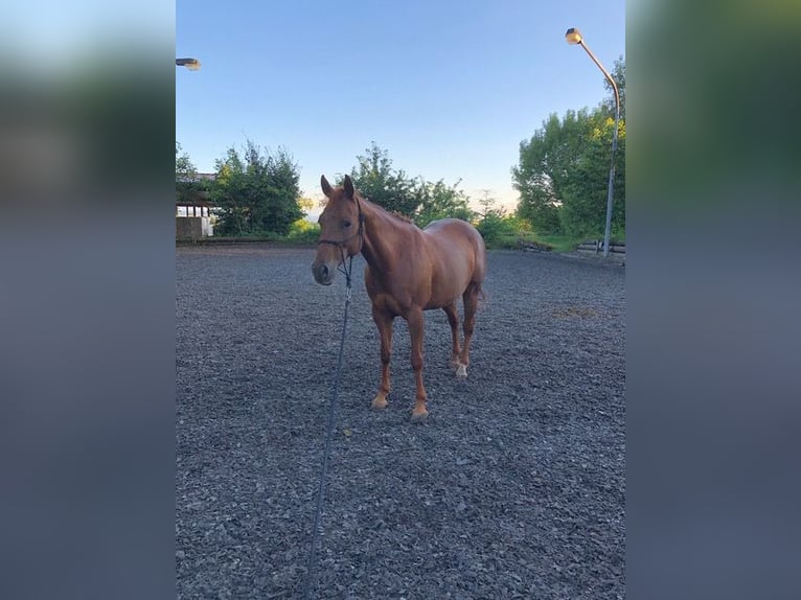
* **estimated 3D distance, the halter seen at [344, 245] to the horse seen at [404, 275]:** 0.71 meters
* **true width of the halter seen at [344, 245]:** 0.34 meters
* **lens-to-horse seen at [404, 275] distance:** 4.44 meters
